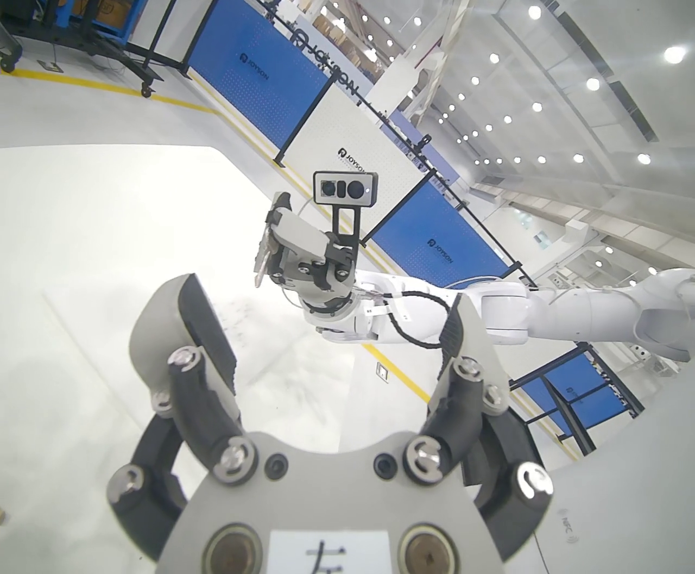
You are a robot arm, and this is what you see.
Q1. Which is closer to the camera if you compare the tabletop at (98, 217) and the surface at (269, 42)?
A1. tabletop at (98, 217)

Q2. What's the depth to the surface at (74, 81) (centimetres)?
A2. 140

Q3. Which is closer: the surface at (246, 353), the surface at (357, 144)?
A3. surface at (246, 353)

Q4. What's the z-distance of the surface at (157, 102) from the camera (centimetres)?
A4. 194

